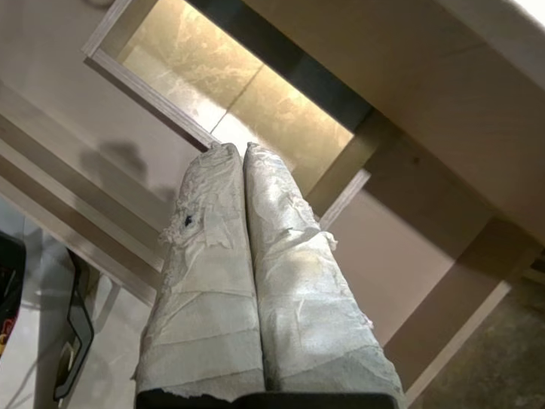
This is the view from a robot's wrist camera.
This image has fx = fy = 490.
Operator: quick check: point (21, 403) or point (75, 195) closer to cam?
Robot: Point (75, 195).
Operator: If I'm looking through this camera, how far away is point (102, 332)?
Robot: 1.050 m.
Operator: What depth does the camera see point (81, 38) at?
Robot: 0.646 m.
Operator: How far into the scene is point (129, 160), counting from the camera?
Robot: 0.680 m.
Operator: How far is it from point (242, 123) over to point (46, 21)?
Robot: 0.322 m.
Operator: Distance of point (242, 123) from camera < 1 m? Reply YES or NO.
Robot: YES.
